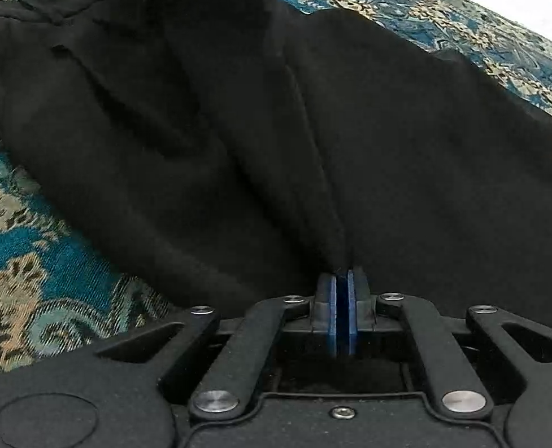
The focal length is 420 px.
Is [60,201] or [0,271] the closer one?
[0,271]

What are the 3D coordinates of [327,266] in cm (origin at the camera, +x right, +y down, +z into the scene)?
(1.9, 1.6, 15.4)

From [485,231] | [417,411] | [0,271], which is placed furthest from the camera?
[485,231]

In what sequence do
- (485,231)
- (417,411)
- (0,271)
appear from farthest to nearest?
(485,231)
(0,271)
(417,411)

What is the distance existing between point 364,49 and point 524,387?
253mm

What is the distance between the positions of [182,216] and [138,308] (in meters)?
0.043

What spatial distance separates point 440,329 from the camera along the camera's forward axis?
0.279 ft

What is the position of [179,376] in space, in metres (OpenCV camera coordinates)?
(-0.019, 0.029, 0.076)

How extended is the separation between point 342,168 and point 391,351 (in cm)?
12.1

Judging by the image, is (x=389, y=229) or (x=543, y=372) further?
(x=389, y=229)

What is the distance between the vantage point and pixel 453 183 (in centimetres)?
21.2

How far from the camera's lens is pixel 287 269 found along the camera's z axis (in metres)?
0.168

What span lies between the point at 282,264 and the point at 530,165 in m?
0.173

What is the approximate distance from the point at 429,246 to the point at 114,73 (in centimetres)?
19.0

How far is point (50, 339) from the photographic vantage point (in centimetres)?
14.3

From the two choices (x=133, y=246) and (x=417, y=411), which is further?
(x=133, y=246)

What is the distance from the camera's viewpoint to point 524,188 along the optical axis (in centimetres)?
21.9

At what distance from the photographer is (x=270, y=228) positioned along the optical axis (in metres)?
0.178

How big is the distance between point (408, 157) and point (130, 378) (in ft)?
0.616

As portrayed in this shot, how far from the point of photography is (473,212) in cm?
20.4

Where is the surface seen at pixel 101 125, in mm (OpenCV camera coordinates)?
(-88, -46, 193)

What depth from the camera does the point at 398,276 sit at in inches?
6.97

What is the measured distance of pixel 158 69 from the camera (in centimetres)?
21.7
